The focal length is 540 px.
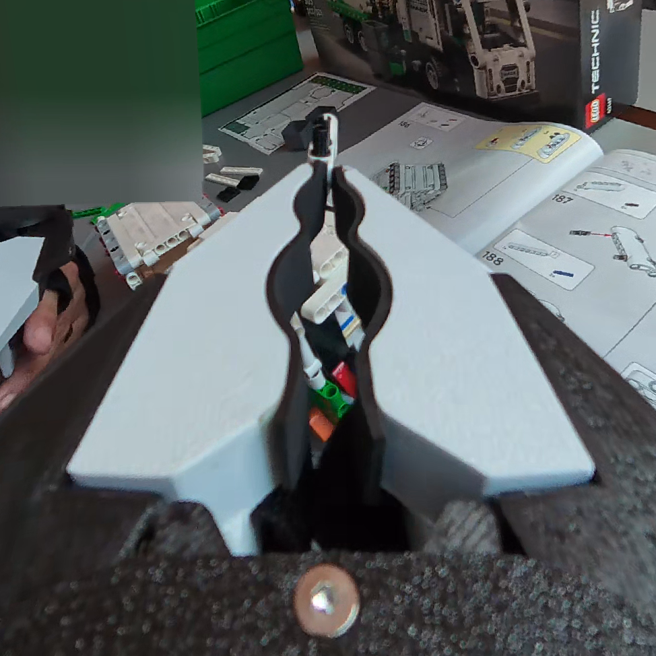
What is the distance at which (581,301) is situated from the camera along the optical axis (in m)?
0.286

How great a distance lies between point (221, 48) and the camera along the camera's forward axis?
0.572 meters

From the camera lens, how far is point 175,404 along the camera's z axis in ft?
0.249

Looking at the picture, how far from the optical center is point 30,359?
305 mm

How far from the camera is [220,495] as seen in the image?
73mm

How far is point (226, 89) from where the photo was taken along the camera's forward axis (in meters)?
0.609

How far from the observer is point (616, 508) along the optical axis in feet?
0.214

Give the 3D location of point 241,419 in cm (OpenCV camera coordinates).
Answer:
(-1.1, 1.1, 7.4)

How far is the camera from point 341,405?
25.3 centimetres

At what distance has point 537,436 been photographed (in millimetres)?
72
